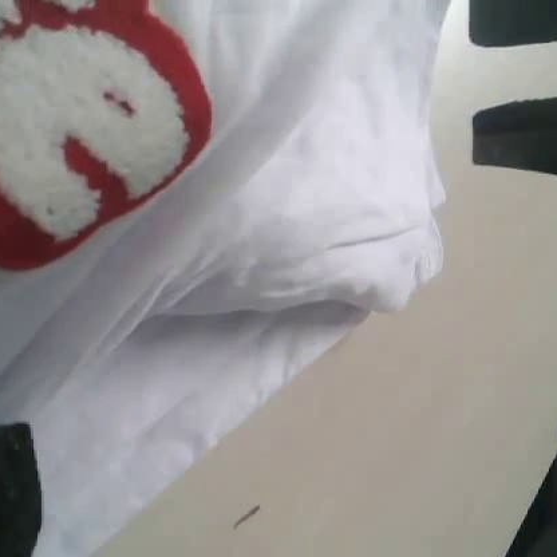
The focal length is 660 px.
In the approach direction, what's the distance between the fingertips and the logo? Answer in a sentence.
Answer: The logo is 36 mm ahead.
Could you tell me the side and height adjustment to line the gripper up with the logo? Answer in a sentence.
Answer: Go 52 mm left and 57 mm up.
